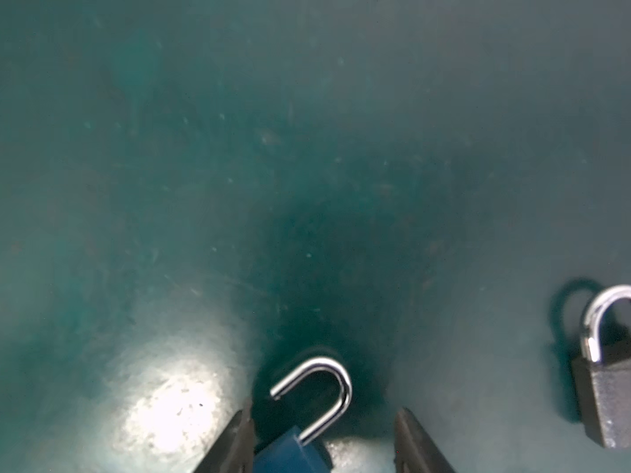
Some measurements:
Which direction in the picture, right or left, would the dark grey padlock travel if it were pushed directly away from the gripper? Answer: right
I want to add a text label beside the dark grey padlock on its side away from the gripper. Should it go to the right or left of the dark grey padlock? Answer: right
